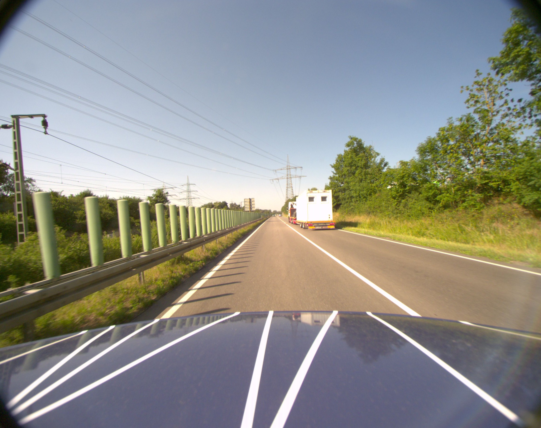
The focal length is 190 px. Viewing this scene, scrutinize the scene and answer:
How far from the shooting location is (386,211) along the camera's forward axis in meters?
17.3

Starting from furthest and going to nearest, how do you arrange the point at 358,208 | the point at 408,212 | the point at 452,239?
1. the point at 358,208
2. the point at 408,212
3. the point at 452,239

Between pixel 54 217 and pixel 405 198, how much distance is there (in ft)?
148

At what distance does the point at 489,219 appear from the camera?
31.1 feet

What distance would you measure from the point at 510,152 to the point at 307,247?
1242 centimetres

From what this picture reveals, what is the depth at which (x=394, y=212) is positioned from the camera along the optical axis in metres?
16.1

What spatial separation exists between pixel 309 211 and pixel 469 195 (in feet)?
30.7

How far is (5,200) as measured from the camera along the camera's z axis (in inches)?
1023

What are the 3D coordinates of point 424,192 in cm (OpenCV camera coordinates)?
(1076, -165, 1335)

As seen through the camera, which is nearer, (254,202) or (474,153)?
(474,153)

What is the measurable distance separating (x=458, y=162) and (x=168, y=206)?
7447 cm

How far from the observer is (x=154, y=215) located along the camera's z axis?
5.16 metres

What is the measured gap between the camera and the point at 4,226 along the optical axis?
2078cm

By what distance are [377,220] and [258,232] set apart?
38.2 ft

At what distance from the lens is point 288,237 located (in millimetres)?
13222

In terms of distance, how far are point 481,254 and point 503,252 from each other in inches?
63.5

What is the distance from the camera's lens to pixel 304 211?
58.8ft

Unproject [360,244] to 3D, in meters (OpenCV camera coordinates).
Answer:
(4.52, 1.44, 9.61)

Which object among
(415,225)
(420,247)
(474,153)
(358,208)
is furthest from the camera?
(358,208)

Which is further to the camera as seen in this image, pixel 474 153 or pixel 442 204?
pixel 442 204

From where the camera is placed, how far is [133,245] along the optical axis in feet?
25.3

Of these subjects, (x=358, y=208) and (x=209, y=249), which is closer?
(x=209, y=249)

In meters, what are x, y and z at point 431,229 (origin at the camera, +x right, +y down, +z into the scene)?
(9.69, 0.80, 11.48)
